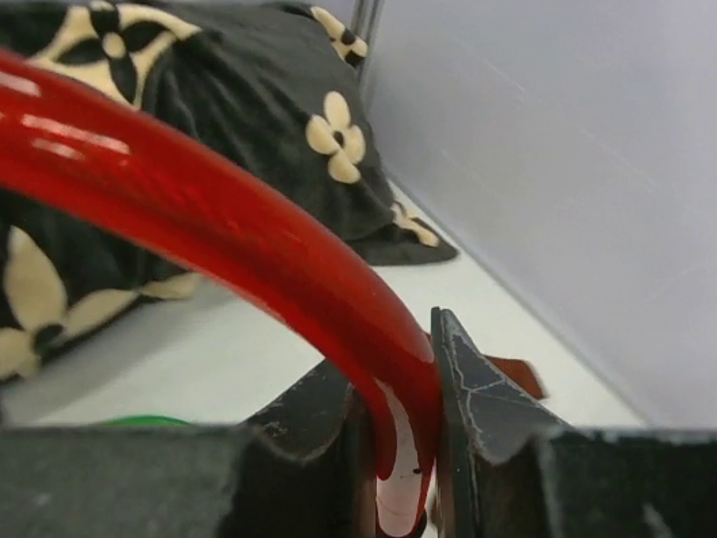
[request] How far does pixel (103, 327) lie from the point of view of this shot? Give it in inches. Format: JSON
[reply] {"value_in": 24.7}
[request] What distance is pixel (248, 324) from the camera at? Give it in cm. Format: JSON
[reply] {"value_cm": 66.8}
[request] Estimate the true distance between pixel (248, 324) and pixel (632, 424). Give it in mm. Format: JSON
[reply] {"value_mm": 462}
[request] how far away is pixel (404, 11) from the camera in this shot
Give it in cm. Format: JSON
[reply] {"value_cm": 82.7}
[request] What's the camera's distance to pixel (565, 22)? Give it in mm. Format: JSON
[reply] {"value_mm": 637}
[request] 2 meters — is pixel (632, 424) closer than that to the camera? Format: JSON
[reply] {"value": true}
